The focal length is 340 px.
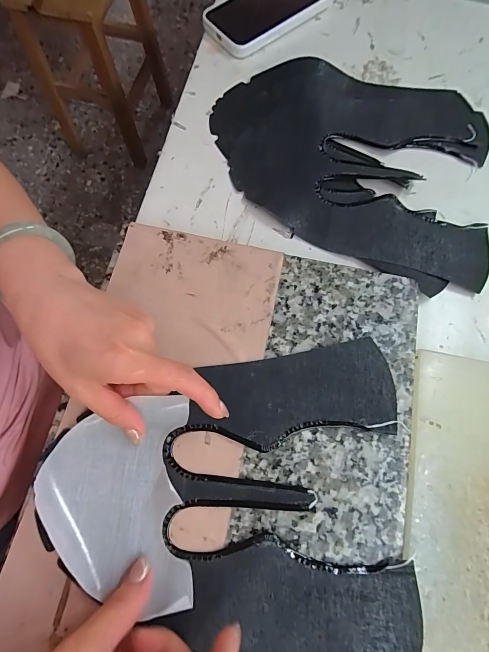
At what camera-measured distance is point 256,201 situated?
36.7 cm

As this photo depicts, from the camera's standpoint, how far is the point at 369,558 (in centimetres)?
23.9

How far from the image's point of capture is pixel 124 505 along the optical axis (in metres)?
0.239

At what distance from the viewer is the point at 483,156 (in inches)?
15.92

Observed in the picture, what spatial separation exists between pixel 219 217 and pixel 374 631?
366mm

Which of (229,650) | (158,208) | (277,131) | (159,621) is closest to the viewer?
(229,650)

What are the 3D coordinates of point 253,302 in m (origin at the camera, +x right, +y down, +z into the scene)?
(0.007, -0.019, 0.302)

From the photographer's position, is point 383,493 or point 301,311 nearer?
point 383,493

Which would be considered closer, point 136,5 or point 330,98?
point 330,98

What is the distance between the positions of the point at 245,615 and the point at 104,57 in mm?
1202

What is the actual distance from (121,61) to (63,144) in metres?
0.424

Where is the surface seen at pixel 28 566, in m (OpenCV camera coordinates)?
(-0.152, 0.170, 0.224)

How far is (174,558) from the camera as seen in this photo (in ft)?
0.744

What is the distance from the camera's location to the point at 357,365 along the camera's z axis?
0.287m

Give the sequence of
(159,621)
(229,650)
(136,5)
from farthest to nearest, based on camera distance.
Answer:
(136,5)
(159,621)
(229,650)

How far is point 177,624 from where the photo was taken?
0.210 meters

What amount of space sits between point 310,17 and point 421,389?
477 millimetres

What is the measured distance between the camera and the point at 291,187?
370 mm

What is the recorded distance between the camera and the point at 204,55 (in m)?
0.440

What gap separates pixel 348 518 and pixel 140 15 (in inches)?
54.05

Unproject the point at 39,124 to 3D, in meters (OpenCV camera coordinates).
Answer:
(-0.769, -0.750, 1.295)

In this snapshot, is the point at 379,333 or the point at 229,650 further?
the point at 379,333

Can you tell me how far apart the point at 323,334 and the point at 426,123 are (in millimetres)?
290
